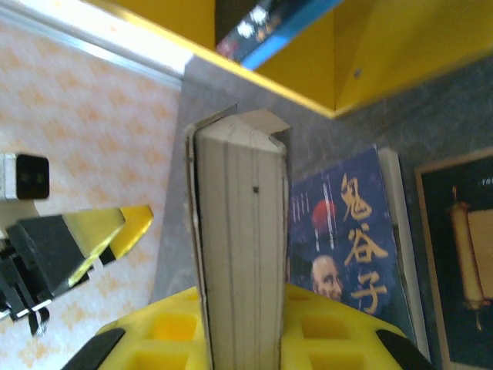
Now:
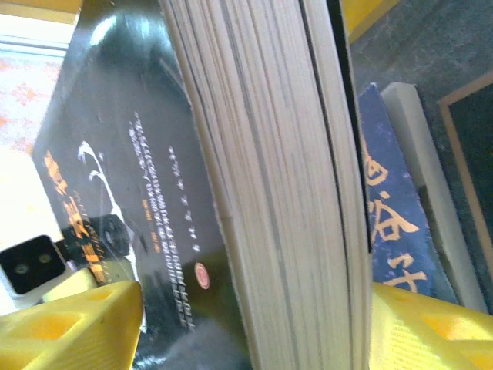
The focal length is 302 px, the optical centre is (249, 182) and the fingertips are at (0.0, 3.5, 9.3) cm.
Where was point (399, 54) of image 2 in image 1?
[389, 128]
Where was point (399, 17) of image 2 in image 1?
[394, 104]
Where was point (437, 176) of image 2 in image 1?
[404, 221]
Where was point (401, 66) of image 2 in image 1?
[390, 137]
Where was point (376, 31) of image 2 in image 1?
[375, 108]
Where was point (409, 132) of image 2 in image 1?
[391, 185]
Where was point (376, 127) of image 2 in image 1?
[369, 177]
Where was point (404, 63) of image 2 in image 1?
[392, 136]
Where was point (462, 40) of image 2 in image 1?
[434, 133]
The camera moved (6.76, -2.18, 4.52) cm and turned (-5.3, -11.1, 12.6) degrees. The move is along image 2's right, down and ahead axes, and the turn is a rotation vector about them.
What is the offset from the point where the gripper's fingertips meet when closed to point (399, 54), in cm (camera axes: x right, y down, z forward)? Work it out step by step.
Match in image 1: (389, 128)
Lens distortion: small
Without the rotation = (389, 128) rotated by (5.3, 11.1, -12.6) degrees = (451, 50)
Disparity in x = 451 − 399 = 52 px
Pixels from centre = 451 − 249 = 202 px
Depth = (focal length × move right − pixels from centre × move ahead) / disparity = (302 × 6.76 − 202 × 4.52) / 52 = (2041.52 − 913.04) / 52 = 1128.48 / 52 = 21.7 cm
Right of the camera ≈ 10.9 cm
Down from the camera ≈ -9.3 cm
From the fingertips = (right, down, depth) − fingertips = (10.9, -9.3, 21.7) − (0.0, 3.5, 9.3) = (10.9, -12.8, 12.4) cm
Is that point where the fingertips would close? no
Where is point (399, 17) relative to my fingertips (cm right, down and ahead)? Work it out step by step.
Match in image 1: (394, 104)
Lens distortion: small
Without the rotation = (394, 104) rotated by (5.3, 11.1, -12.6) degrees = (453, 20)
Disparity in x = 453 − 399 = 54 px
Pixels from centre = 453 − 249 = 204 px
Depth = (focal length × move right − pixels from centre × move ahead) / disparity = (302 × 6.76 − 204 × 4.52) / 54 = (2041.52 − 922.08) / 54 = 1119.44 / 54 = 20.7 cm
Right of the camera ≈ 10.4 cm
Down from the camera ≈ -11.5 cm
From the fingertips = (right, down, depth) − fingertips = (10.4, -11.5, 20.7) − (0.0, 3.5, 9.3) = (10.4, -15.0, 11.4) cm
Is that point where the fingertips would close? no
